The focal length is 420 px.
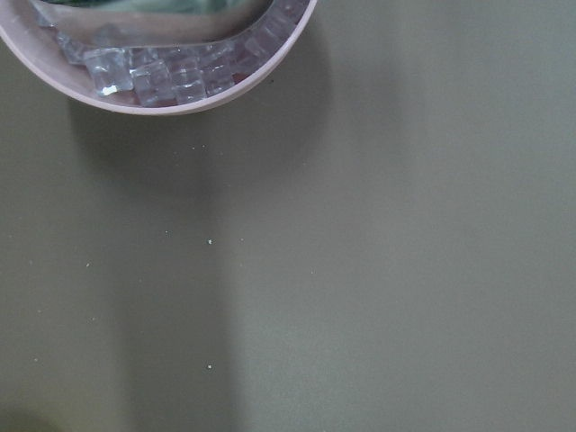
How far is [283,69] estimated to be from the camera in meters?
0.323

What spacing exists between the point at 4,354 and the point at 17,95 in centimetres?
20.7

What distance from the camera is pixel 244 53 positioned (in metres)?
0.265

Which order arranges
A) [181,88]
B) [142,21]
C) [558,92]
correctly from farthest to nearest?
[558,92]
[181,88]
[142,21]

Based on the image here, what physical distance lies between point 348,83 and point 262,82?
2.64 inches

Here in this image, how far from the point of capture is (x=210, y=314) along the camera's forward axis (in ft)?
1.081

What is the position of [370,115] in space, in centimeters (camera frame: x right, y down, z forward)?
(6.3, -7.7, 32.4)

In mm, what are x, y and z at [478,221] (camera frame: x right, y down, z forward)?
(147, 6, 324)

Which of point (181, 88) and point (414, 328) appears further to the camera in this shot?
point (414, 328)

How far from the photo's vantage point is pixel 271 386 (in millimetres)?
330

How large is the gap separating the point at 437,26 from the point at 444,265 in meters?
0.185

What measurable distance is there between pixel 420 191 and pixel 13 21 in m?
0.293

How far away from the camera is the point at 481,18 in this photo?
1.051ft

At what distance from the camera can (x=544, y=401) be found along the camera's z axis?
0.328 meters

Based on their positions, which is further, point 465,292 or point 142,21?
point 465,292

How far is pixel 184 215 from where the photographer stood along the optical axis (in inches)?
12.90

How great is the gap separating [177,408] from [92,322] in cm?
9.6

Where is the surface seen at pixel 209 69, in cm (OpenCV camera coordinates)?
(-5.2, -9.5, 27.2)

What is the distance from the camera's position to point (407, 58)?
32.2 centimetres

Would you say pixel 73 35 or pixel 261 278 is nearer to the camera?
pixel 73 35

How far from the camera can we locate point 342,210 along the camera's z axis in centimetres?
32.6

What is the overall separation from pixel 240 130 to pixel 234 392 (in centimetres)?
20.8

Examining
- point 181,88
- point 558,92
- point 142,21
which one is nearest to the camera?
point 142,21
